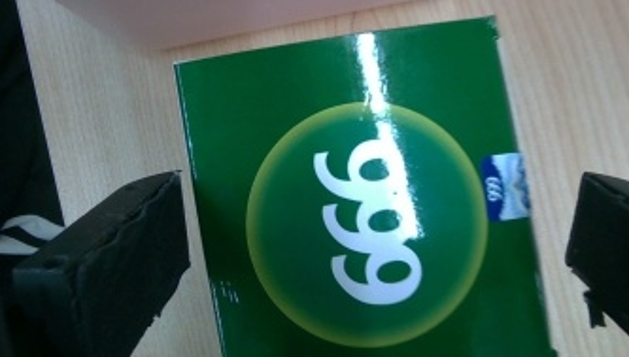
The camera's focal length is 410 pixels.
**Question:** Which is the more faraway one, point 620,17 or point 448,104?
**Answer:** Point 620,17.

**Question:** From the camera, how far is point 603,157 in millimeters? Roughly is fine.
**Answer:** Approximately 169 mm.

**Question:** Estimate the distance between the camera and point 323,121. In millimeters, please. Roughly is fine.
**Answer:** Approximately 91 mm.

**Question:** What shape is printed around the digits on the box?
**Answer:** Circle

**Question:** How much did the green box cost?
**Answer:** I can't tell the green box's price from the photo.

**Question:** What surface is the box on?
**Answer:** The box is on a light wood-grain surface.

**Question:** Compute the depth of the green packet near 365,208 in camera coordinates. In millimeters, please. Roughly is fine.
**Answer:** Approximately 91 mm.

